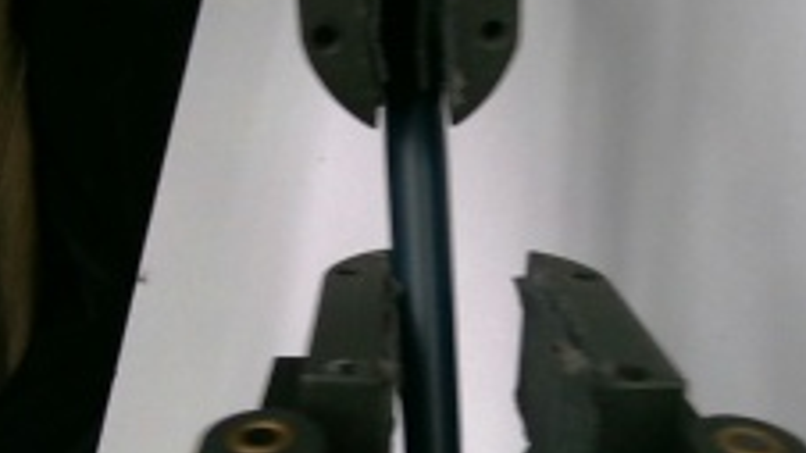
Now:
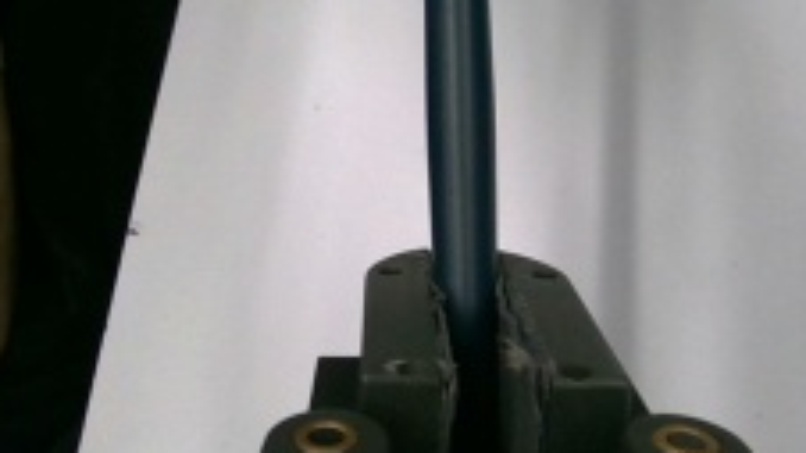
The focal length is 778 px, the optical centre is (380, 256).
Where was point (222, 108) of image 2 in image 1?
[228, 154]
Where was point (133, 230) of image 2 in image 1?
[143, 278]
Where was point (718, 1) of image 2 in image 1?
[726, 55]
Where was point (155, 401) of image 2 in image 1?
[157, 447]
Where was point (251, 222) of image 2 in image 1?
[253, 273]
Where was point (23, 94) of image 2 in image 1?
[44, 100]
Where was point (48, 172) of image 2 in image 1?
[68, 179]
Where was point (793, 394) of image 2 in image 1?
out of view
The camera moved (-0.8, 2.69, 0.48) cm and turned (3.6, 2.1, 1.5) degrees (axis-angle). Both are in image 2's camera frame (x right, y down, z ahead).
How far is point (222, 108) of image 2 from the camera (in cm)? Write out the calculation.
Match in image 1: (228, 154)
Lens distortion: small
With the camera's turn undone = (228, 154) rotated by (-3.6, -2.1, -1.5) degrees = (197, 207)
Disparity in y = 207 - 108 = 99 px
Pixels from centre = 207 - 256 = -49 px
Depth = (focal length * move down - pixels from centre * move ahead) / disparity = (778 * 2.69 - (-49) * 0.48) / 99 = (2092.82 - (-23.52)) / 99 = 2116.34 / 99 = 21.4 cm
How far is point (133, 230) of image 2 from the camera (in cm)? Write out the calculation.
Match in image 1: (143, 278)
Lens distortion: small
With the camera's turn undone = (143, 278) rotated by (-3.6, -2.1, -1.5) degrees = (112, 334)
Disparity in y = 334 - 230 = 104 px
Pixels from centre = 334 - 256 = 78 px
Depth = (focal length * move down - pixels from centre * move ahead) / disparity = (778 * 2.69 - 78 * 0.48) / 104 = (2092.82 - 37.44) / 104 = 2055.38 / 104 = 19.8 cm
